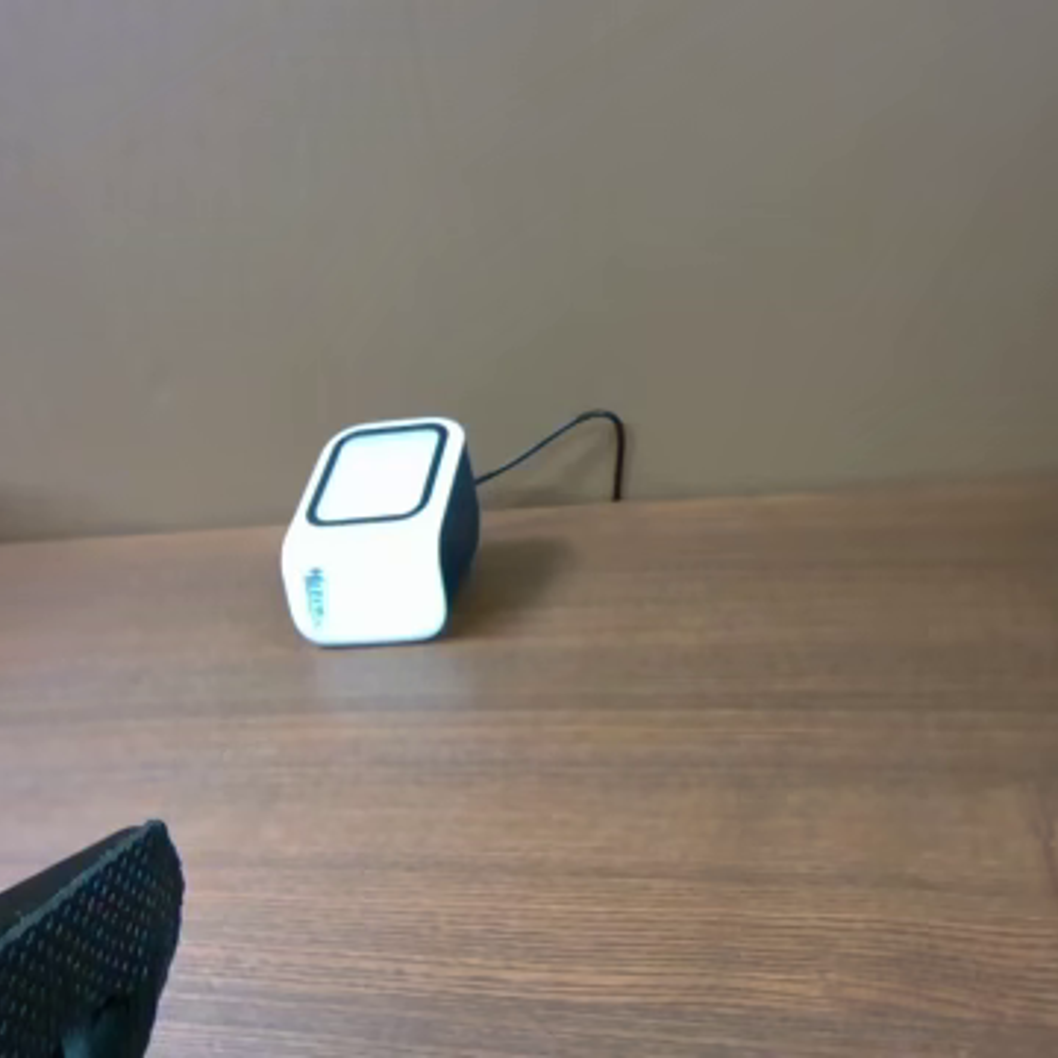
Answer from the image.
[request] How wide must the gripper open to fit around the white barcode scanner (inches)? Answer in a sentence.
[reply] Width-wise, the white barcode scanner comes in at 4.0 in.
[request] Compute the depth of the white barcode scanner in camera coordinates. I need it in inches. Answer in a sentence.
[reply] The distance between the lens and the white barcode scanner is 19.7 in.
